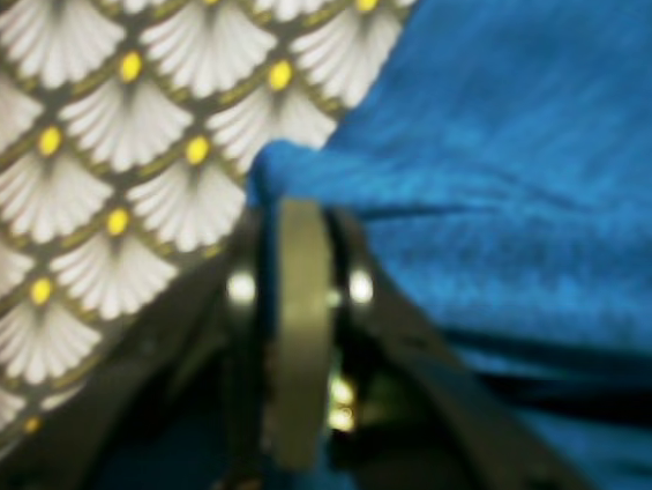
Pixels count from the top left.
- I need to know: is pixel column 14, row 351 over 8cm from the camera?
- Yes.
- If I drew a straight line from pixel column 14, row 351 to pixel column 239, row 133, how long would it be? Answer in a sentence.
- My estimate is 9cm.
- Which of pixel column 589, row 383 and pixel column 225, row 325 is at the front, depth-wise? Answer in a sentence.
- Pretty sure it's pixel column 225, row 325.
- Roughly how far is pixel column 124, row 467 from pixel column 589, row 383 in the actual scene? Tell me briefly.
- Around 12cm, point to point.
